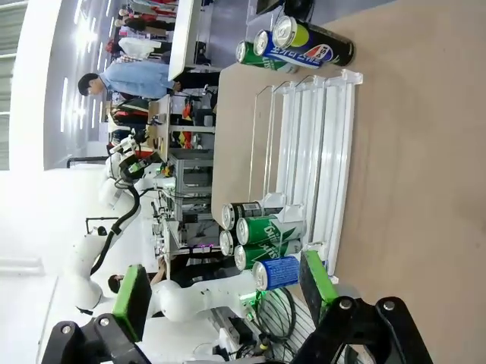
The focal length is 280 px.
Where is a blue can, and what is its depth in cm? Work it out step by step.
Pixel: (276, 273)
Endpoints: (274, 259), (279, 287)
Size in pixels = sqrt((279 - 274)^2 + (287 - 259)^2) = 28 px
True size: about 4.8 cm
Depth = focal length * true size / size in pixels = 280 * 4.8 / 28 = 48.0 cm
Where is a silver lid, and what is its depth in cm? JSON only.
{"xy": [260, 43], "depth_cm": 46.1}
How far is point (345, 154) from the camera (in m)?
0.449
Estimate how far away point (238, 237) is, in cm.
53.3
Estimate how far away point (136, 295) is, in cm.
11.5
